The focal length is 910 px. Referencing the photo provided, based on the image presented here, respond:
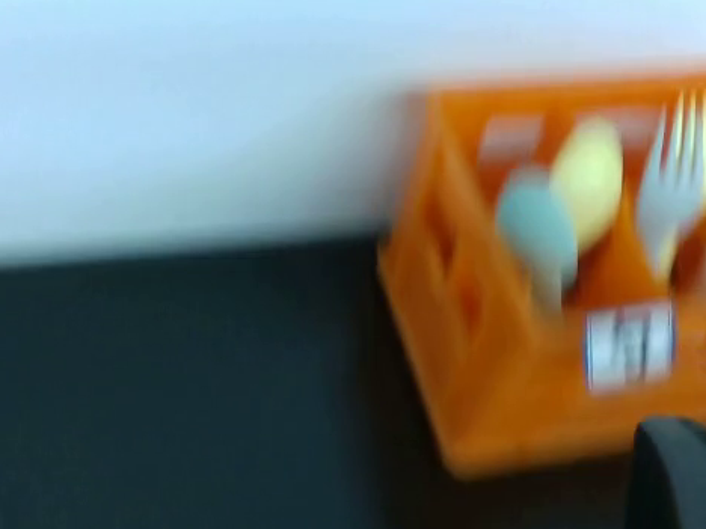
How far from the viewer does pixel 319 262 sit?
0.519m

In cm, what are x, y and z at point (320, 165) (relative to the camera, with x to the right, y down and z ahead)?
(-1.9, -5.8, 52.9)

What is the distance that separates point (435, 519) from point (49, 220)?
10.38 inches

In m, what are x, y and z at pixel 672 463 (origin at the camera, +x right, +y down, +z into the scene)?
(0.034, 0.021, 0.098)

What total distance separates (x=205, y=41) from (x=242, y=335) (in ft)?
0.495

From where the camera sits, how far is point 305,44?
0.455 metres

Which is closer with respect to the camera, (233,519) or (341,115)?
(233,519)

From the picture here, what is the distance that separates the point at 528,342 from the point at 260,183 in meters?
0.205

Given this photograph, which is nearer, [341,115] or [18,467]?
[18,467]

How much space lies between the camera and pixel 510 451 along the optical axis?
1.507ft

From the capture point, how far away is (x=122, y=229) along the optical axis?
0.511m

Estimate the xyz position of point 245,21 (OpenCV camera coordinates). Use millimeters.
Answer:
(-52, -116, 435)

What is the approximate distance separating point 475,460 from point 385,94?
0.201 meters

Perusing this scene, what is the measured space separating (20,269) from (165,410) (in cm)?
11.4

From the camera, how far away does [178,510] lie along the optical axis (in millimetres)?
414

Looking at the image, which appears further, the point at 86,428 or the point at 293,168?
the point at 293,168

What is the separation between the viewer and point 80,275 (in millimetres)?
484

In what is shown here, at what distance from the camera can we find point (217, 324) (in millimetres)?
479

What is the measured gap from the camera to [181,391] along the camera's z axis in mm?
451

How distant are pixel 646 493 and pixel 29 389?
1.250 ft

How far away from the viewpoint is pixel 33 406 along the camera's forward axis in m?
0.432
